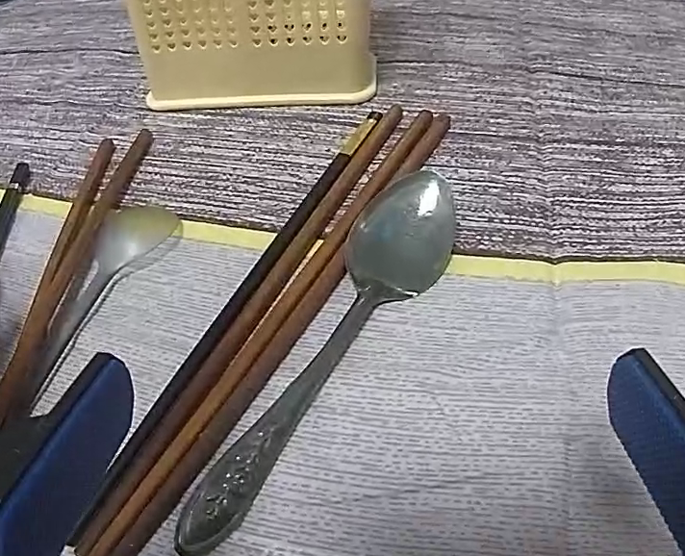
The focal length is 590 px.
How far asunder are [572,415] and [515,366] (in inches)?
0.99

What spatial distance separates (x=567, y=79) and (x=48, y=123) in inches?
12.25

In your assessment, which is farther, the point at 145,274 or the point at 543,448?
the point at 145,274

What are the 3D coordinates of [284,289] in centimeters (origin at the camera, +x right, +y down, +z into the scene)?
(-2.1, 0.4, 21.6)

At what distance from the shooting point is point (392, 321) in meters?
0.201

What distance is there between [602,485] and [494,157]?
165 millimetres

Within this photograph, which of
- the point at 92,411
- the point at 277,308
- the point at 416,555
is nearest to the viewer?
the point at 92,411

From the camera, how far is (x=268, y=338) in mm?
196

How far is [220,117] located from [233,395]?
17.7cm

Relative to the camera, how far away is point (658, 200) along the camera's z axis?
231 millimetres

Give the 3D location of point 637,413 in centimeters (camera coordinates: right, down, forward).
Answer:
(5.5, 2.7, 10.0)

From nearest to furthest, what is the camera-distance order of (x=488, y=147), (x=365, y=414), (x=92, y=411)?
(x=92, y=411) → (x=365, y=414) → (x=488, y=147)

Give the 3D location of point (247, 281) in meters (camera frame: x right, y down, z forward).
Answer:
(-0.034, 0.002, 0.214)

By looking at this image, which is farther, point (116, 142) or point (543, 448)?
point (116, 142)

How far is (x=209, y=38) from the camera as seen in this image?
28.7 cm

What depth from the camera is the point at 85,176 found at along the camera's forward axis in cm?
27.4

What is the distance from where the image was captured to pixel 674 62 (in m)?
0.329

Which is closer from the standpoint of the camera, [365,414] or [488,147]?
[365,414]

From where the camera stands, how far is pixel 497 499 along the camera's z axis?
0.491 ft

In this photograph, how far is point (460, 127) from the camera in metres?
0.285

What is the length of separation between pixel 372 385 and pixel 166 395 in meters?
0.065

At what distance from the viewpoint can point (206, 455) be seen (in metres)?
0.168

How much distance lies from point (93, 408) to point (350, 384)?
0.324 ft
